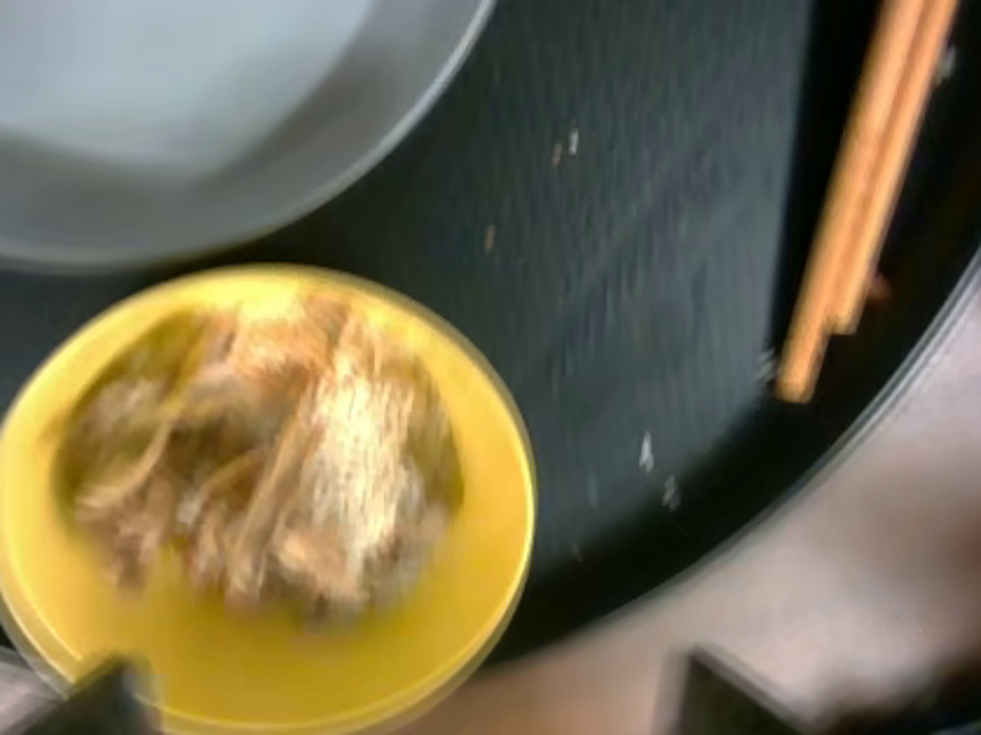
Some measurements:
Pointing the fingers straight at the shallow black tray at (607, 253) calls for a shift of 5.2 cm to the right and 2.4 cm up.
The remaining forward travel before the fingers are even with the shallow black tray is 13.1 cm.
